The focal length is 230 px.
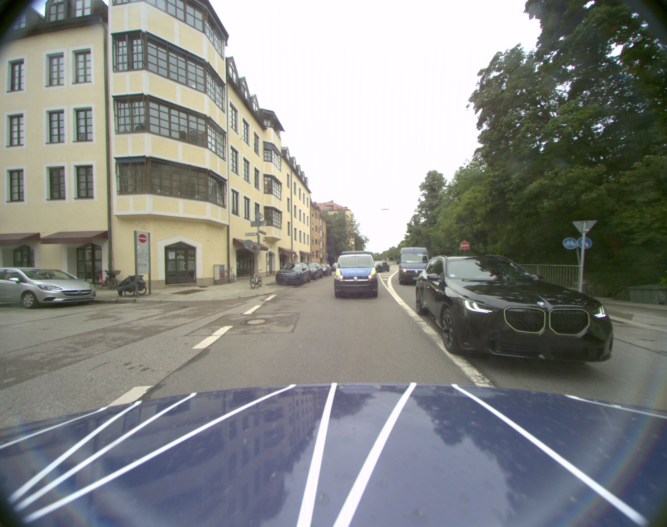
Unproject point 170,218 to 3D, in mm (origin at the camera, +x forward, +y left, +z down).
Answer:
(12764, 8934, -2589)

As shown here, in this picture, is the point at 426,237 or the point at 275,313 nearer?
the point at 275,313

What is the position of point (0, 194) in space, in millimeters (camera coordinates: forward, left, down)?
(13555, 19336, -4134)

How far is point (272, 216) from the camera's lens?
2372 cm

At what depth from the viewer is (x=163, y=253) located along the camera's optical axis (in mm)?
12896

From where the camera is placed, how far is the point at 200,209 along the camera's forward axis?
13610 millimetres

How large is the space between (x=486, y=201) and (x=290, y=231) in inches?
909

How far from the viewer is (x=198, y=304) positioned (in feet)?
33.1

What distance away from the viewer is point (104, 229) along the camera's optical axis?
12.9 meters

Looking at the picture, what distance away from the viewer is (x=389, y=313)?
7.78 meters

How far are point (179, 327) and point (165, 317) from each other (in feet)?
5.60

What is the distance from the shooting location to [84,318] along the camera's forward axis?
23.9 ft

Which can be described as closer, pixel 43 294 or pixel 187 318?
pixel 187 318

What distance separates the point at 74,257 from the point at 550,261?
31.1 metres

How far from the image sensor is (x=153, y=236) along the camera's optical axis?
41.5ft

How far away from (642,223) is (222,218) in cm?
2120

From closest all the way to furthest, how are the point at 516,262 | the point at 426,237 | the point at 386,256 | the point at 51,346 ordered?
the point at 51,346 < the point at 516,262 < the point at 426,237 < the point at 386,256

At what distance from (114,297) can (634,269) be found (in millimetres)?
25516

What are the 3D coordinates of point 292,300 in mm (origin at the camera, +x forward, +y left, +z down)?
(10540, 1895, 1558)

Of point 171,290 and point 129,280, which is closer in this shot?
point 129,280

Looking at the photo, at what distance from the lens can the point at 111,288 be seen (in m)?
12.7

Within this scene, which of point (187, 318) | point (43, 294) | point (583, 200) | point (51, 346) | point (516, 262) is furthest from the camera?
point (516, 262)

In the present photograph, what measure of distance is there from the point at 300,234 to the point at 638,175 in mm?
32353
